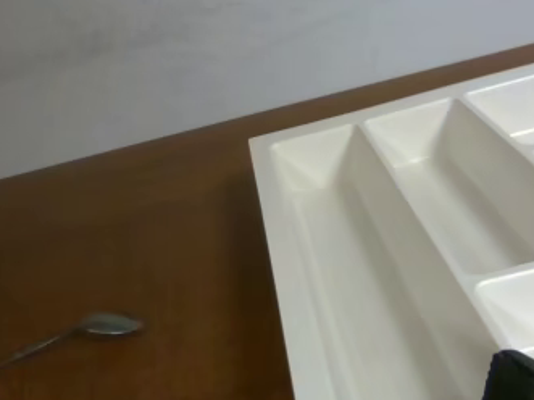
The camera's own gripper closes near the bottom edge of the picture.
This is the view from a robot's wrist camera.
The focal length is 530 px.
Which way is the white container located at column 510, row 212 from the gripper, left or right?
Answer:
right
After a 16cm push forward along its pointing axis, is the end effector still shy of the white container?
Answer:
yes
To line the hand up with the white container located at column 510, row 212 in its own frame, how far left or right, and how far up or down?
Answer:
right 18.3cm and down 9.4cm
